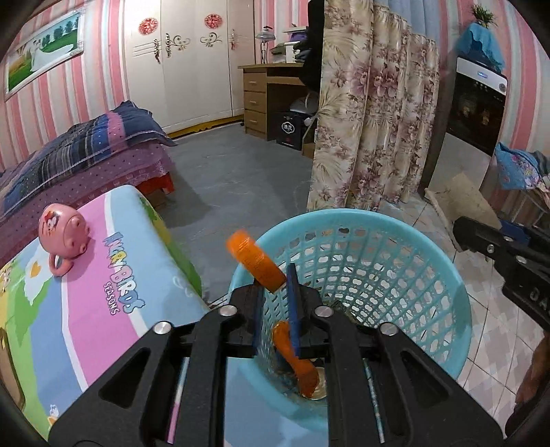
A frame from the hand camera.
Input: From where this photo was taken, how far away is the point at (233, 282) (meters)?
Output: Roughly 0.183m
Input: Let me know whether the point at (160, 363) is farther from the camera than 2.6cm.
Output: Yes
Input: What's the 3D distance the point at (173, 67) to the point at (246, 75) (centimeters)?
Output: Roughly 83.6cm
